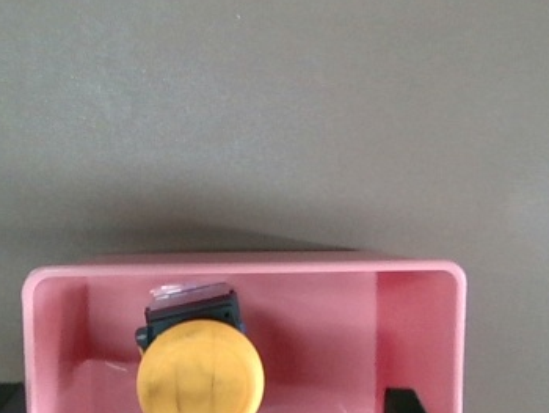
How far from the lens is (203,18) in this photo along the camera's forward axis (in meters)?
0.256

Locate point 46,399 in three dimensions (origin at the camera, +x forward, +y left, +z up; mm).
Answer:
(199, 75, -64)

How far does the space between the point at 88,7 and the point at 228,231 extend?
0.368ft

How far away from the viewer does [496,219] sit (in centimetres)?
28.3

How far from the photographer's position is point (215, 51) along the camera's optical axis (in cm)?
25.8

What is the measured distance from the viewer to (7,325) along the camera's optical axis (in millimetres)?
253

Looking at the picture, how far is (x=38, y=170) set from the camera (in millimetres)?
250

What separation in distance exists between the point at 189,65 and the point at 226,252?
0.269 feet

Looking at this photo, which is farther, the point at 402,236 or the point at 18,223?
the point at 402,236

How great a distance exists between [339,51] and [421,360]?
0.133 metres

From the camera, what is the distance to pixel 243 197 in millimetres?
264

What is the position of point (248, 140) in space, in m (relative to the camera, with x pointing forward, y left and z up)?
(0.263, 0.011, 0.029)

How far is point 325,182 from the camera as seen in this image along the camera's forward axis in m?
0.270

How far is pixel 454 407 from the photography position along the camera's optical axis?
215mm

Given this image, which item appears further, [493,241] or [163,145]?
[493,241]

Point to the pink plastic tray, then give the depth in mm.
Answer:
[424,335], 233 mm

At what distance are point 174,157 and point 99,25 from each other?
0.064 m

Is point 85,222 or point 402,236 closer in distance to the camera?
point 85,222
